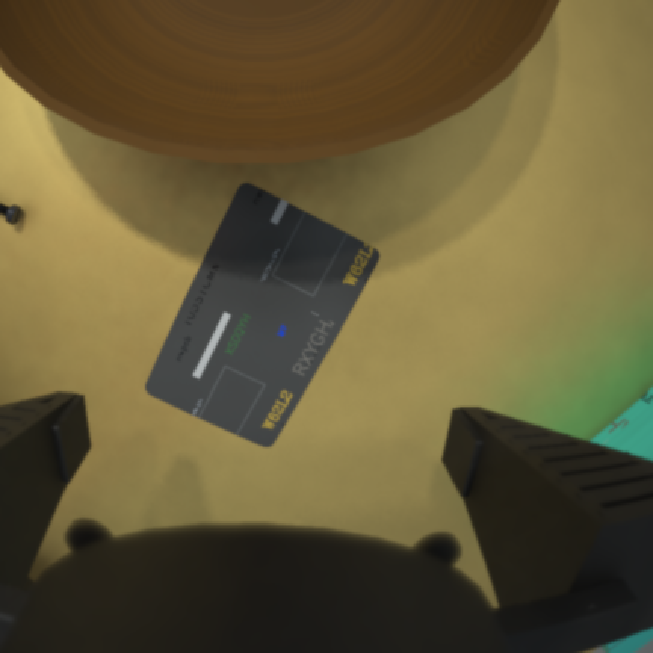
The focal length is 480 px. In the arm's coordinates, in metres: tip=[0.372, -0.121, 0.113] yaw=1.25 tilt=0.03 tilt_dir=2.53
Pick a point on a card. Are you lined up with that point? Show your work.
Card: at (260, 316)
Going straight down, the gripper lands at: (269, 340)
Offset right in the picture ≈ -0.003 m
Offset up in the picture ≈ 0.009 m
Picture right, in the arm's axes = (cos(yaw), sin(yaw)) = (cos(1.25), sin(1.25)) = (0.315, 0.949)
Picture up, in the arm's axes = (-sin(yaw), cos(yaw)) = (-0.949, 0.315)
Move = offset right × picture right + offset up × picture up = -0.003 × (0.315, 0.949) + 0.009 × (-0.949, 0.315) = (-0.009, 0.000) m
Target = tip + move = (0.372, -0.121) + (-0.009, 0.000) = (0.363, -0.121) m
Distance to move = √((-0.009)² + 0.000²) = 0.009 m
Lined up (within 0.02 m)? 0.009 < 0.02, so yes
